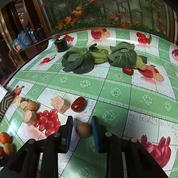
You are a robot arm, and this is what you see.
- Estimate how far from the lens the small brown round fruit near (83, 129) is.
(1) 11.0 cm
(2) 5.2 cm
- 1
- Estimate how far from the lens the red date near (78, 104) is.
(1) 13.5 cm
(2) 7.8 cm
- 1
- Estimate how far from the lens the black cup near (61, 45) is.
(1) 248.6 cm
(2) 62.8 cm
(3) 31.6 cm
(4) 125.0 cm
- 3
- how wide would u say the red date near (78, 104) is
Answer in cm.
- 2.0 cm
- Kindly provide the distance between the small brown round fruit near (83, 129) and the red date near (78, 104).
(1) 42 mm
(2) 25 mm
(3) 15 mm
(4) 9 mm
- 1
